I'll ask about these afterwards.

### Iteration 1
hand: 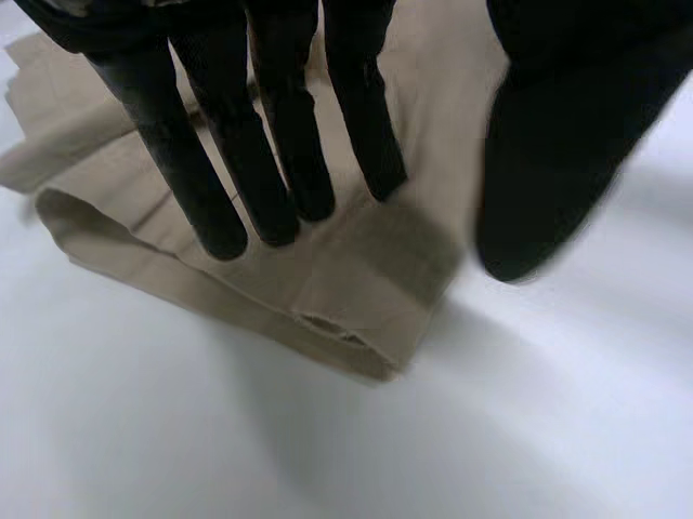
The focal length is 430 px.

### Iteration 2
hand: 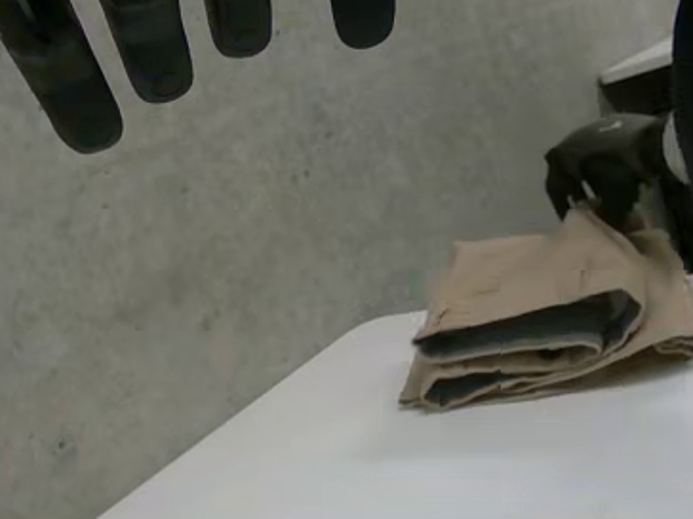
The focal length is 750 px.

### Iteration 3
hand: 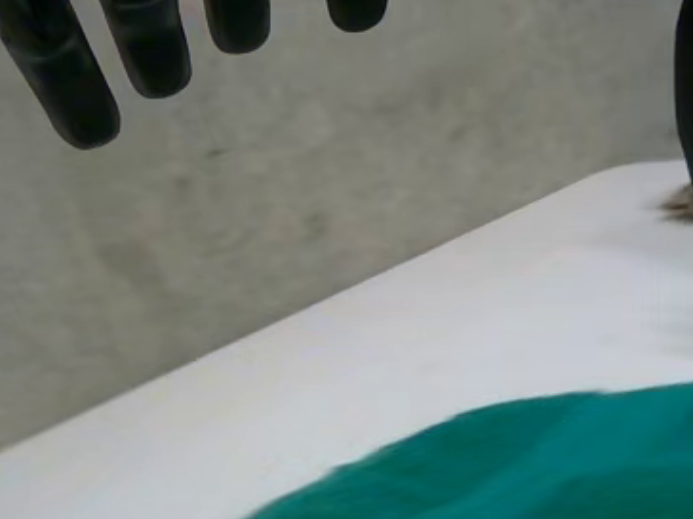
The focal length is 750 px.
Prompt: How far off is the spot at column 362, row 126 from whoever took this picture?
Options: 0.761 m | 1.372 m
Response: 0.761 m

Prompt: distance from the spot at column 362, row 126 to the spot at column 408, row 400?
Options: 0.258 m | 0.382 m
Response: 0.382 m

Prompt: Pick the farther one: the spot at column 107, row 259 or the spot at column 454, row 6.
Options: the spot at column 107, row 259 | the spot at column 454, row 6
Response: the spot at column 454, row 6

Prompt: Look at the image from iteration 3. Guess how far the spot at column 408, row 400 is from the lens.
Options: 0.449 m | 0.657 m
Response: 0.449 m

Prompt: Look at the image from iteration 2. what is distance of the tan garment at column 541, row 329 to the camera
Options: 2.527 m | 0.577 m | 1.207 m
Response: 0.577 m

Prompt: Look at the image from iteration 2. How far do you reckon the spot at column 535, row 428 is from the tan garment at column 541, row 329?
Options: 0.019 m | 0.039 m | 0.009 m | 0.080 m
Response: 0.080 m

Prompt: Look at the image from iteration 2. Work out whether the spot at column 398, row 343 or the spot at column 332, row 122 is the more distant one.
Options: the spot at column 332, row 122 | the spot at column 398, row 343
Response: the spot at column 332, row 122

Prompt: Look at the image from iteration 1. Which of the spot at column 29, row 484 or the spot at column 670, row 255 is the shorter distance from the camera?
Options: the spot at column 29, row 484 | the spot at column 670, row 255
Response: the spot at column 29, row 484

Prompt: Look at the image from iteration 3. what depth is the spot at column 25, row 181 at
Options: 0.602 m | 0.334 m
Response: 0.602 m

